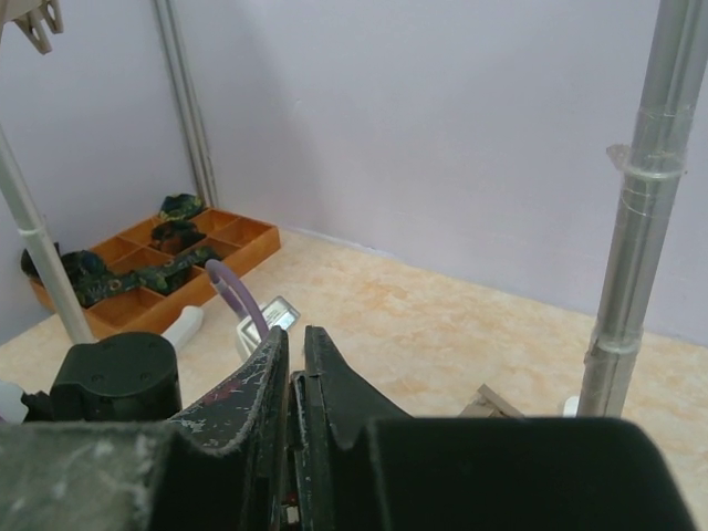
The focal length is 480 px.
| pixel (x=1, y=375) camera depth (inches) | 24.7 |
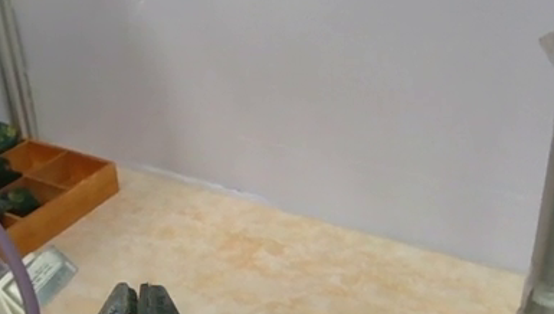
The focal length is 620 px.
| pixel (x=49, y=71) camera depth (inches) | 36.9 |
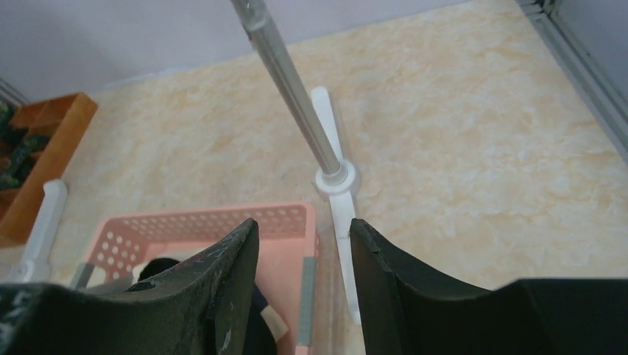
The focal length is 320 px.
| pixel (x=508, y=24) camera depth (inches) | 21.2 |
